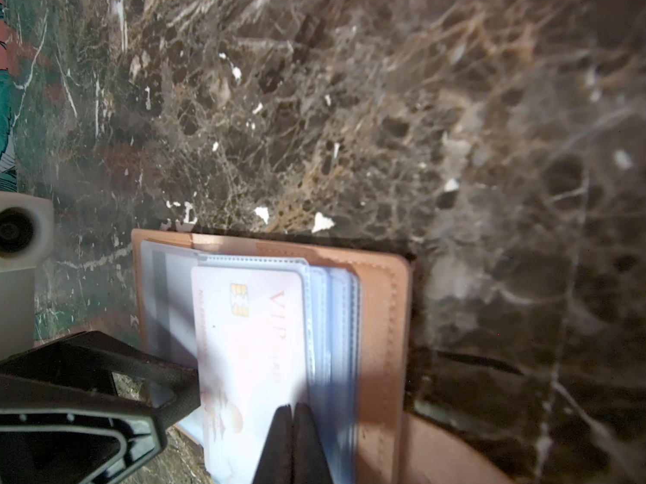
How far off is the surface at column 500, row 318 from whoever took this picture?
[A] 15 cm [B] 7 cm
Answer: [B]
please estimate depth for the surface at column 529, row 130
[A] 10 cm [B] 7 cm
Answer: [B]
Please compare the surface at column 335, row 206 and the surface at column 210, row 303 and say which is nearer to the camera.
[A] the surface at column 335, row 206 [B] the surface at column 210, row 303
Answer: [A]
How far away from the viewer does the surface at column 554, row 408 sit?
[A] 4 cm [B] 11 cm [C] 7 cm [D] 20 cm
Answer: [C]
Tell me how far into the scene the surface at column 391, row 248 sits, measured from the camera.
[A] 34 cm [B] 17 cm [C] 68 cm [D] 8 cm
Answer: [D]
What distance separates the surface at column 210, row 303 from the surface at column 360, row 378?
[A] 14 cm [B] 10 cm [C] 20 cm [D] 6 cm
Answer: [D]
